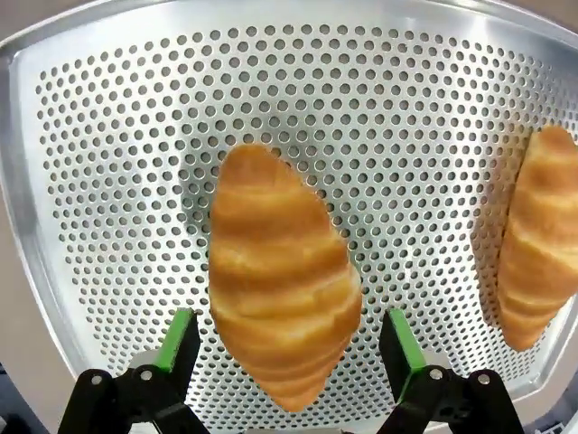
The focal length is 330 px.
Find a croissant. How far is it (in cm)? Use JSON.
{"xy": [285, 291], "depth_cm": 12.3}
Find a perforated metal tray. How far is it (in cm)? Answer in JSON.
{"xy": [404, 106], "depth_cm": 14.4}
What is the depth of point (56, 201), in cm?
14.9
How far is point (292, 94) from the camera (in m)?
0.14
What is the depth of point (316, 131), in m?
0.15
